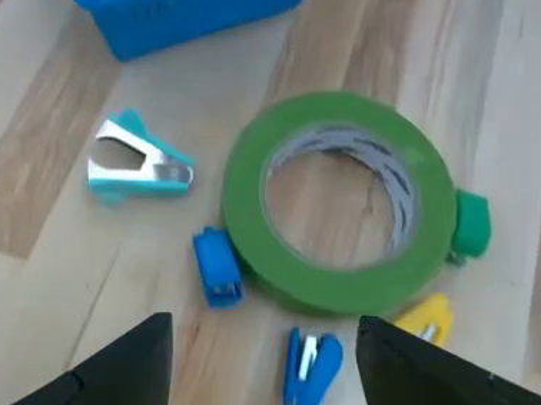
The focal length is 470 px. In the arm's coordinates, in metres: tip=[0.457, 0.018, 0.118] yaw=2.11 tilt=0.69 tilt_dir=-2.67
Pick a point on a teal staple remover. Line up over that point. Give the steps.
Teal staple remover: at (163, 172)
Where the gripper would land: (232, 378)
Gap right in the image ≈ -0.037 m
Gap up in the image ≈ 0.104 m
Image right, in the arm's axes = (cos(yaw), sin(yaw)) = (cos(2.11), sin(2.11)) = (-0.513, 0.858)
Image up, in the arm's axes = (-sin(yaw), cos(yaw)) = (-0.858, -0.513)
Move = gap right · image right + gap up · image up = -0.037 · (-0.513, 0.858) + 0.104 · (-0.858, -0.513) = (-0.070, -0.085) m
New position = tip + move = (0.457, 0.018) + (-0.070, -0.085) = (0.387, -0.067) m
Length of the move = √((-0.070)² + (-0.085)²) = 0.110 m
Already lined up (within 0.02 m)? 0.110 ≥ 0.02, so no
